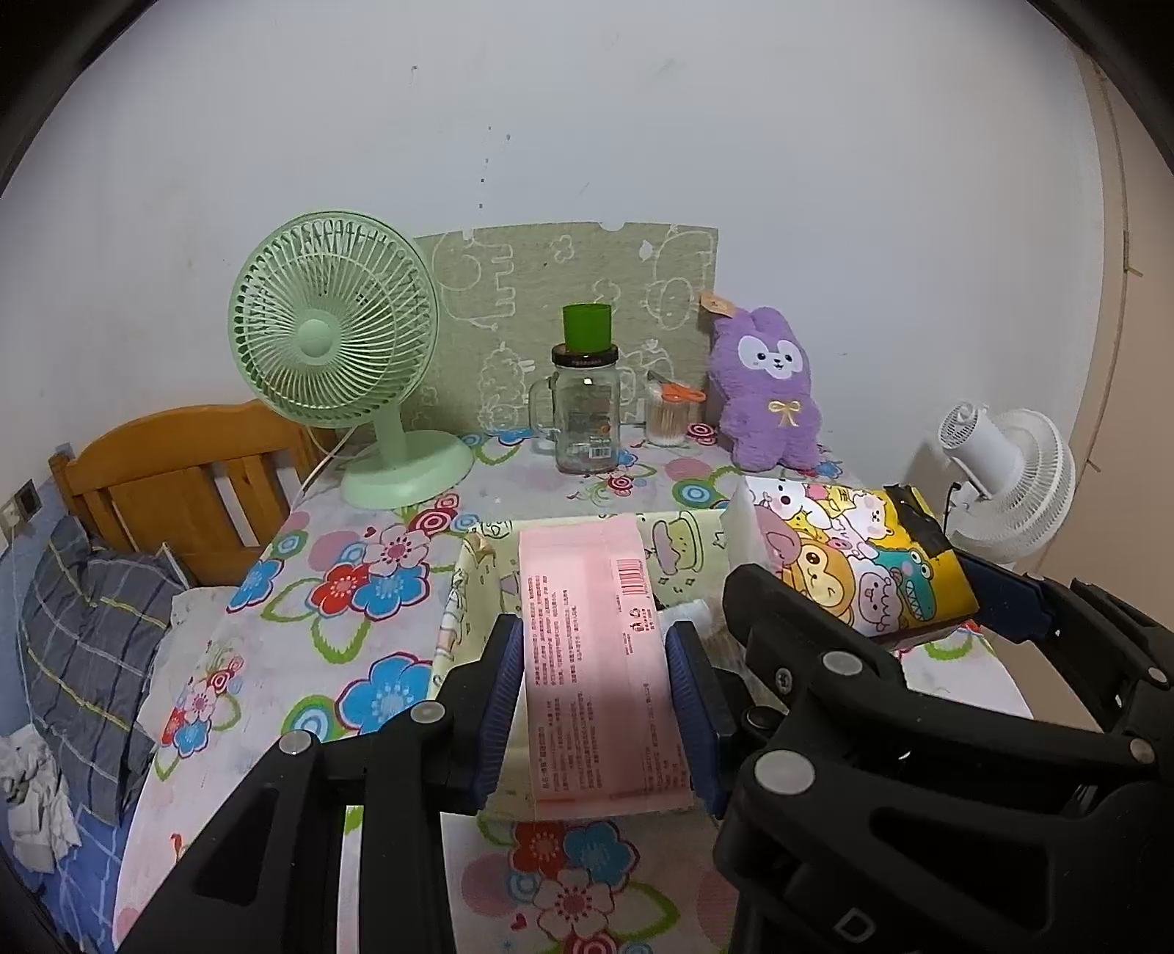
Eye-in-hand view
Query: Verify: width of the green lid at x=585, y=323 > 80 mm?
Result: no
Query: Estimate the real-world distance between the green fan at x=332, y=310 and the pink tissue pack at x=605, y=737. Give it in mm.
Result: 378
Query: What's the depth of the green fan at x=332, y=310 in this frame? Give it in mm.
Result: 307
